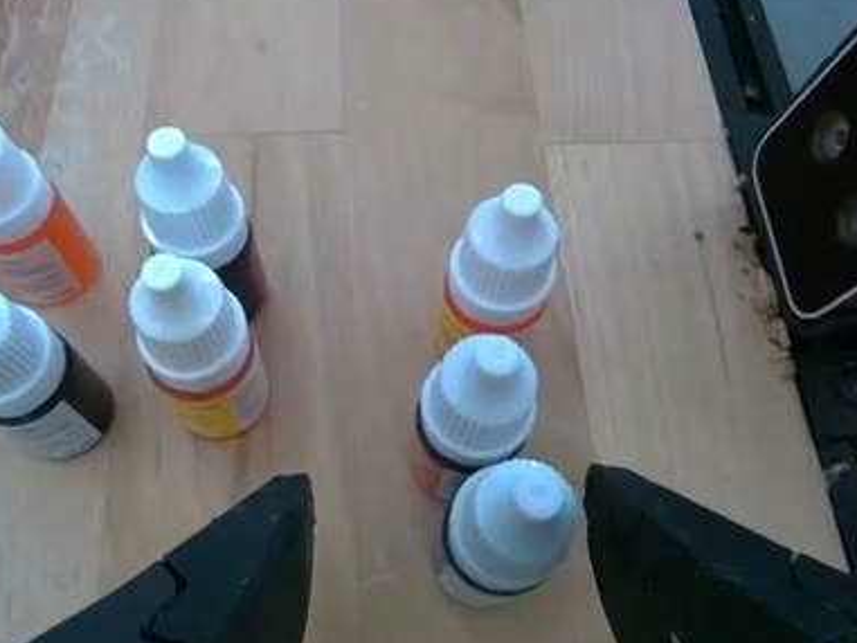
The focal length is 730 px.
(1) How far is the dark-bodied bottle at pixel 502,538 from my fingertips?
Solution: 0.5 in
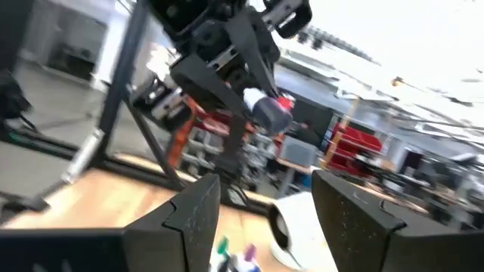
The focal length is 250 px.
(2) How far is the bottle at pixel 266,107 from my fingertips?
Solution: 2.5 in
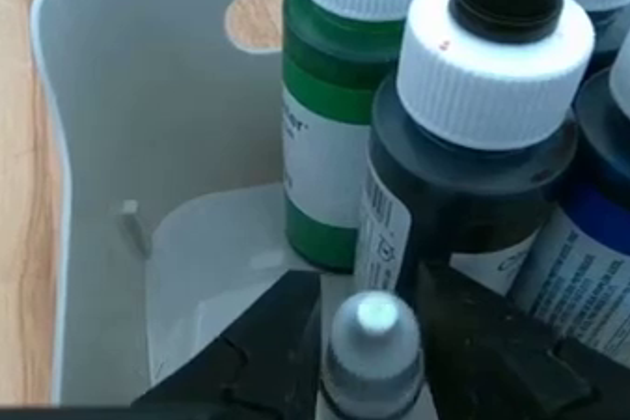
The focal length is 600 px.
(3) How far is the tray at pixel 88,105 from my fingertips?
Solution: 3.1 in
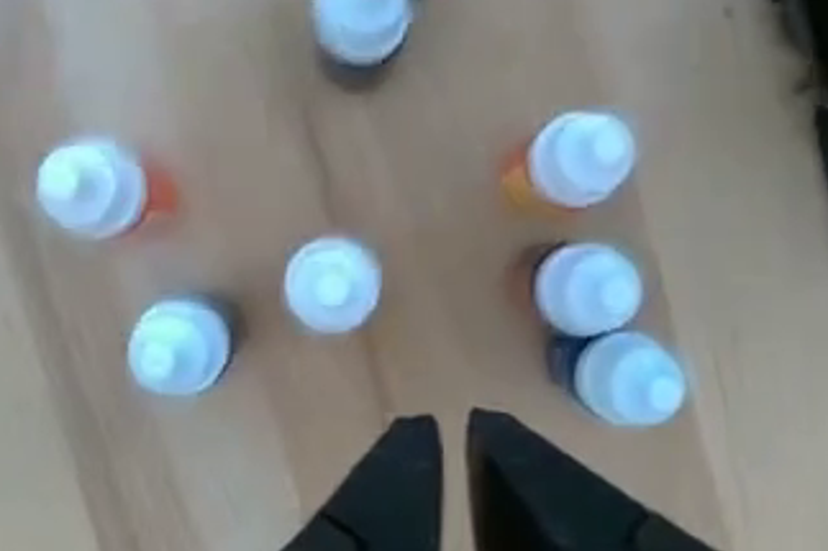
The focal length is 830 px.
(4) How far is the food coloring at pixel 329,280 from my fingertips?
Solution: 1.6 in
